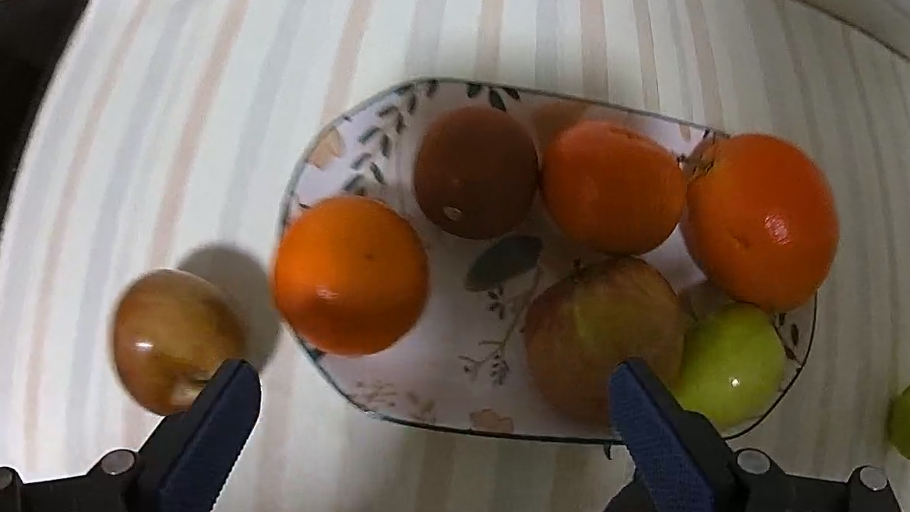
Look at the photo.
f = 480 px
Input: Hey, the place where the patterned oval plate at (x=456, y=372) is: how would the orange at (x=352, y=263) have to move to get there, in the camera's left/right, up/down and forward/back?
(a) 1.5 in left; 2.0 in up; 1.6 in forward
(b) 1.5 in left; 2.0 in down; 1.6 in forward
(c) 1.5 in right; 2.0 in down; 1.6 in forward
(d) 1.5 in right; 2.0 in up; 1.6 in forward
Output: c
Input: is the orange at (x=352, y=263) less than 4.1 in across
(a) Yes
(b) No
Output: a
